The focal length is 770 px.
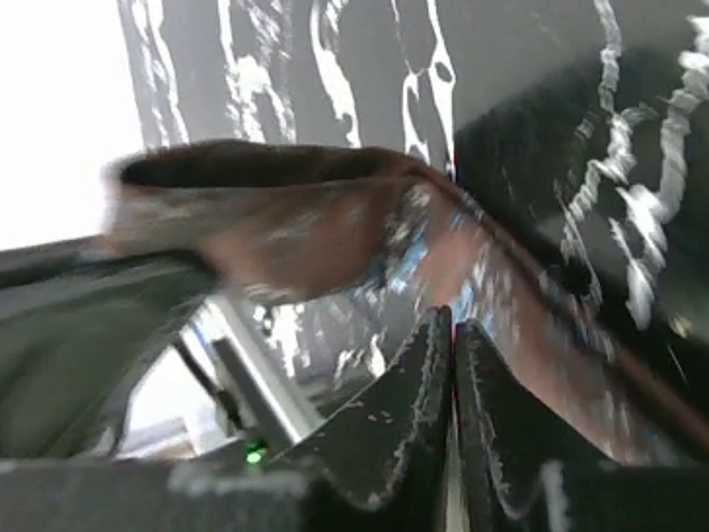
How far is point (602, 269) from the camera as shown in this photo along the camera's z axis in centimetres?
14.4

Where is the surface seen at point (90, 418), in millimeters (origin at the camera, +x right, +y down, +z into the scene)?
(-57, 33, 176)

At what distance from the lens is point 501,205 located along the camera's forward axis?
170 mm

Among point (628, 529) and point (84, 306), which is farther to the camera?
point (84, 306)

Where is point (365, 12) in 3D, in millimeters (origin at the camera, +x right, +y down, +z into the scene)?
(3, -68, 202)

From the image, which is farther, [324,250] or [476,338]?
[324,250]

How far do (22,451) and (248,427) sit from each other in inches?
11.67

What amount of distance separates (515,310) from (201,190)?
70mm

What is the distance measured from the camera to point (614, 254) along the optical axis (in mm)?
140

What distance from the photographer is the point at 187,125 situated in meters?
0.42

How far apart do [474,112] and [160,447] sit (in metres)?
0.62

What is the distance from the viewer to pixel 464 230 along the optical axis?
175mm

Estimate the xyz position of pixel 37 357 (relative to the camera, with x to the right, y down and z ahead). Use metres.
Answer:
(-0.063, 0.018, 0.165)

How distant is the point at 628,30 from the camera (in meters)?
0.12

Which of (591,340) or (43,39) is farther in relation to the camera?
(43,39)

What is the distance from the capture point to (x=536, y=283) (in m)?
0.16

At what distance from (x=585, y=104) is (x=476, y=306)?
5.6 centimetres

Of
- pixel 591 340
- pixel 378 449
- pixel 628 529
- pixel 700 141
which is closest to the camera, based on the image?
pixel 628 529

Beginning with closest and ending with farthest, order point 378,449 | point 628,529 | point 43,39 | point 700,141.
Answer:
1. point 628,529
2. point 378,449
3. point 700,141
4. point 43,39

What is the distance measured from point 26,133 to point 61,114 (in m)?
0.03

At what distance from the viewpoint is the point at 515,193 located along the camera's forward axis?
16.4 cm

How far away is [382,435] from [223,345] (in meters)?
0.40

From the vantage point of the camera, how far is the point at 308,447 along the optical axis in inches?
3.45
